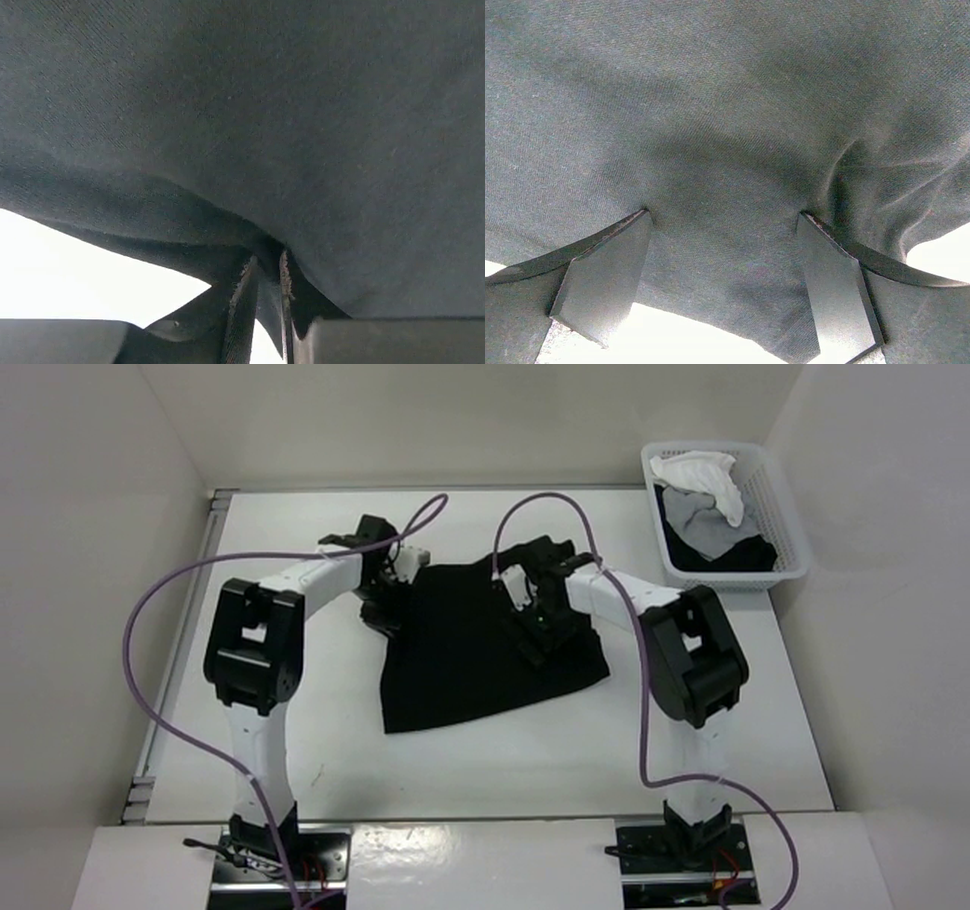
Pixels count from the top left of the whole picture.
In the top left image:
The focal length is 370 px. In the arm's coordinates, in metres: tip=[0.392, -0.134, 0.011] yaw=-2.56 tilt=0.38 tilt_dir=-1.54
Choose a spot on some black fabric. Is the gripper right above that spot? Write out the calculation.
Black fabric: at (358, 125)
Spot straight below the gripper: (267, 252)
Gap right in the picture ≈ 0.032 m
Gap up in the picture ≈ 0.052 m
Picture right, in the arm's axes = (cos(yaw), sin(yaw)) = (cos(-2.56), sin(-2.56)) = (-0.836, -0.549)
Picture up, in the arm's axes = (-sin(yaw), cos(yaw)) = (0.549, -0.836)
Move = gap right · picture right + gap up · picture up = 0.032 · (-0.836, -0.549) + 0.052 · (0.549, -0.836) = (0.002, -0.061) m
Target = tip + move = (0.392, -0.134) + (0.002, -0.061) = (0.394, -0.195) m
Distance to move = √(0.002² + (-0.061)²) = 0.061 m
Lined up (within 0.02 m)? 0.061 ≥ 0.02, so no
